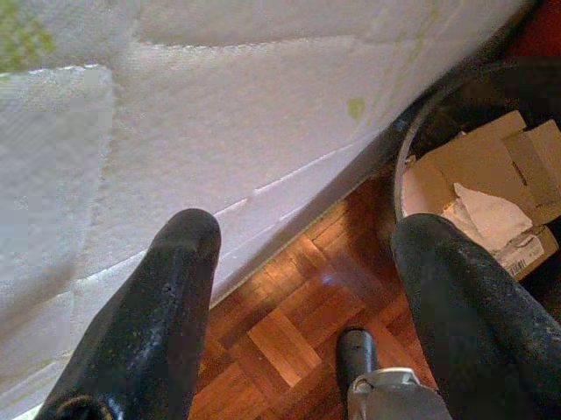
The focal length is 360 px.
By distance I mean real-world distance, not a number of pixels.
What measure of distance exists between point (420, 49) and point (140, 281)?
225 mm

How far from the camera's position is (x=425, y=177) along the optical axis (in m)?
0.493

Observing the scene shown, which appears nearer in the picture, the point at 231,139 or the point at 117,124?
the point at 117,124

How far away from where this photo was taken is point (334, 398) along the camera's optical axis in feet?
1.969

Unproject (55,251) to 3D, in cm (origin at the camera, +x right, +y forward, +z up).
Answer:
(-7.4, 11.7, -1.3)

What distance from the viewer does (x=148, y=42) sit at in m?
0.079

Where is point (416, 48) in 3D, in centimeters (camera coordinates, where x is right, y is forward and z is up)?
(8.4, 21.5, 10.0)

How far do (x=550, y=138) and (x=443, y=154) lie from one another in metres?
0.125

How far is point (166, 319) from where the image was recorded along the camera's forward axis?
0.202ft

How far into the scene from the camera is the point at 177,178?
135 mm

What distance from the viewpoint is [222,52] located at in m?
0.098

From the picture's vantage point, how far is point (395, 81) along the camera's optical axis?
0.238 metres

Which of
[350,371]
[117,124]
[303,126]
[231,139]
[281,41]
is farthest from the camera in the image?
[350,371]

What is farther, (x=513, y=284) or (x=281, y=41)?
(x=281, y=41)

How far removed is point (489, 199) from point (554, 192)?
74mm

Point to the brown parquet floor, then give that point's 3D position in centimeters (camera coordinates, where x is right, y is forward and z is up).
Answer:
(289, 332), at (1.7, 62.0, -21.1)

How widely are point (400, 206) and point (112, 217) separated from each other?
327mm

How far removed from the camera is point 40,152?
0.081 m
